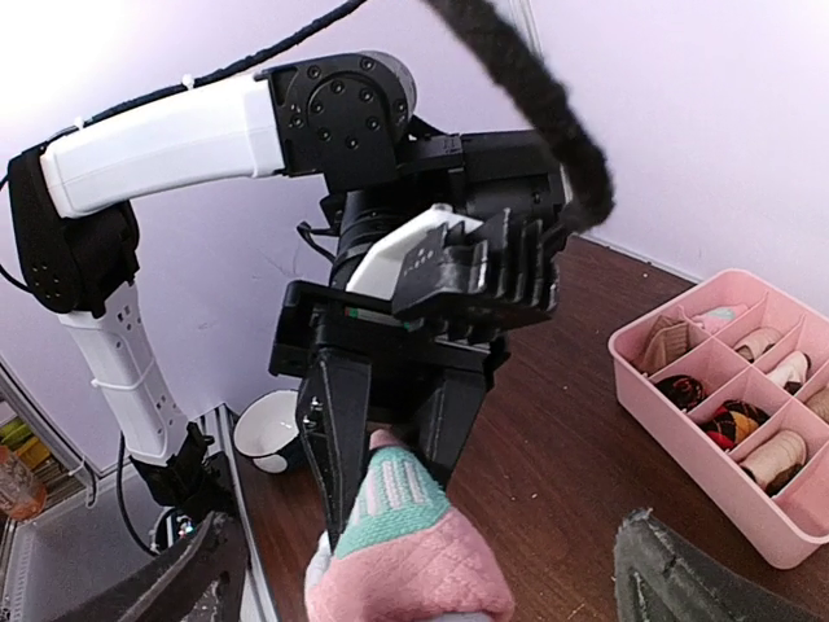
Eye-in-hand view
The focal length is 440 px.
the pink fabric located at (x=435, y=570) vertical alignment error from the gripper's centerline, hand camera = 0.02 metres down
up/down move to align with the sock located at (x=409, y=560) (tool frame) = 0.02 metres down
